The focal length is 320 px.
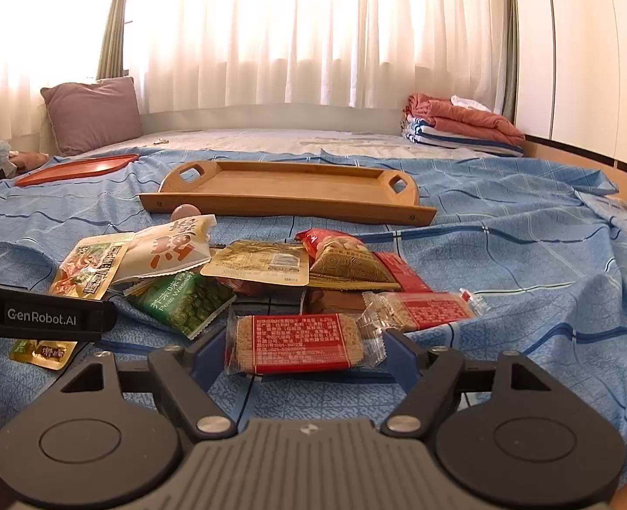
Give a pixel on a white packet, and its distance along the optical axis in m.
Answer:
(175, 247), 0.210 m

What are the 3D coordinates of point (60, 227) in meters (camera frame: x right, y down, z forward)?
(-0.322, -0.034, 0.323)

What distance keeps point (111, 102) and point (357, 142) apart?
1.278 meters

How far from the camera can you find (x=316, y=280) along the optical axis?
20.3 centimetres

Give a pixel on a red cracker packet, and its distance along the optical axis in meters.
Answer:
(297, 343), 0.156 meters

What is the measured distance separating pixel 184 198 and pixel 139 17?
189.8 cm

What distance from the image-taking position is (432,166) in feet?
2.475

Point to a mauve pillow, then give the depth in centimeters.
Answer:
(92,114), 121.1 centimeters

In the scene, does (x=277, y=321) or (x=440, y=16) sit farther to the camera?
(x=440, y=16)

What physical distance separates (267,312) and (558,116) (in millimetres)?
1446

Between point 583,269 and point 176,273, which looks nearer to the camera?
point 176,273

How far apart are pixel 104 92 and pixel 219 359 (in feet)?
5.799

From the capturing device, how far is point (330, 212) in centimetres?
37.5

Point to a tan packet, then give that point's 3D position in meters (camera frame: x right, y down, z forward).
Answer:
(258, 263), at (-0.035, 0.005, 0.205)

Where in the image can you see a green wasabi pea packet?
(183, 302)

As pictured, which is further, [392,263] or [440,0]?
[440,0]

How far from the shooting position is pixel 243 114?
64.80 inches

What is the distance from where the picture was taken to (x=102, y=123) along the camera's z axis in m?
1.292

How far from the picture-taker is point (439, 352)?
0.091 m

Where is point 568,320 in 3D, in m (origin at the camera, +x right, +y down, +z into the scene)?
(0.158, 0.041, 0.153)

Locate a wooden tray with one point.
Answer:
[288, 188]

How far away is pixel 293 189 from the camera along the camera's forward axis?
1.600 feet

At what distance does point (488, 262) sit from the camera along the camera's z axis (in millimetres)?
294
